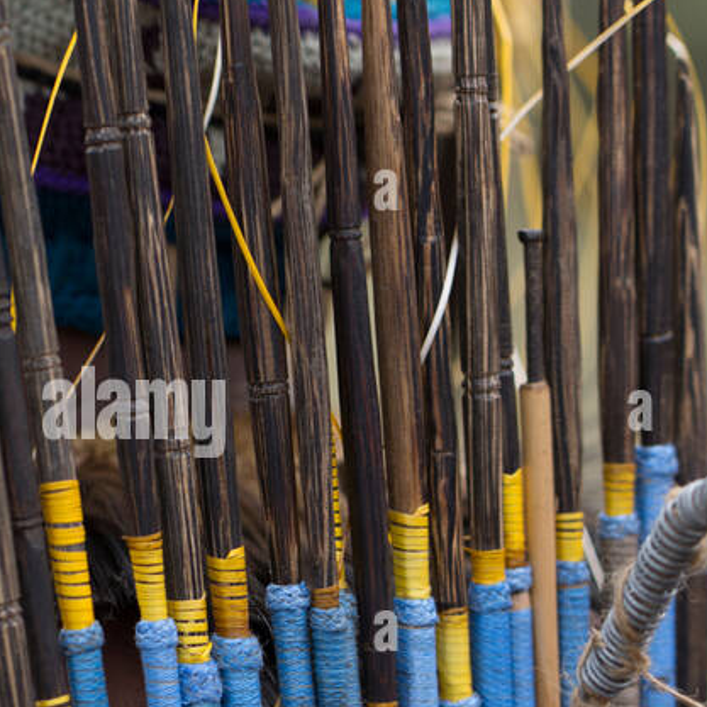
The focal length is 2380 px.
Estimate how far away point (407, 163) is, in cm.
67.5
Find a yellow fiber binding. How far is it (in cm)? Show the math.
Location: (68, 551)
Edges: (61, 480), (77, 629)
Apparent span = sqrt((77 - 61)^2 + (629 - 480)^2) = 150 px
Real span ≈ 4.0 cm
Distance from the camera = focal length * real span / apparent span = 2380 * 4.0 / 150 = 63.5 cm
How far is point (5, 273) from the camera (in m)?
0.634
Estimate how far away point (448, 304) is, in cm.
69.3
